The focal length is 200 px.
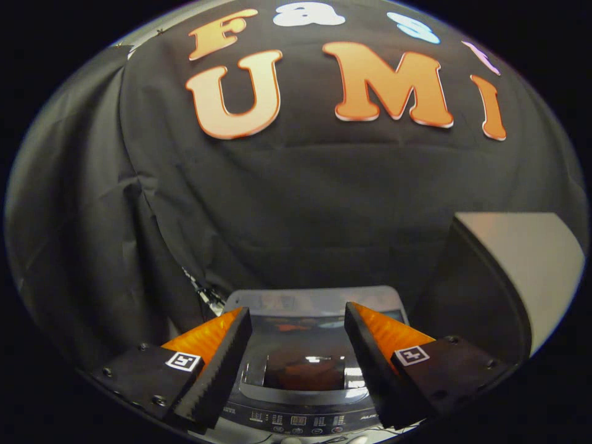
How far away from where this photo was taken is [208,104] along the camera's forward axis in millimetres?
481

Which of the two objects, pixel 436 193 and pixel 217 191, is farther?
pixel 217 191

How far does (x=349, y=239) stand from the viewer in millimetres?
697

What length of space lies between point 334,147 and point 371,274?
0.597 m

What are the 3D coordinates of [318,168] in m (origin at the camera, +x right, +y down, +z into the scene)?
(0.068, -0.186, 0.576)

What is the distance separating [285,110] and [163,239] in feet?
2.248

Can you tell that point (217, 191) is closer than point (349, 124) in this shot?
No

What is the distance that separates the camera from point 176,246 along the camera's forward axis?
2.284 feet

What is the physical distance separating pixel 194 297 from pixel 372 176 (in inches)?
37.76

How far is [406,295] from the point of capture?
816 mm

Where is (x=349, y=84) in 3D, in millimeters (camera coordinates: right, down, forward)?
(150, -440, 405)

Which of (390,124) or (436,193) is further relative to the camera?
(436,193)

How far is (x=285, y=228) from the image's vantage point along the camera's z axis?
0.717 meters

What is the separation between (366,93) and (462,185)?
481 mm

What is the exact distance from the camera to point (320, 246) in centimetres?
73.3

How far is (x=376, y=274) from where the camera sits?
2.517 feet

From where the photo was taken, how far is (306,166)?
578mm
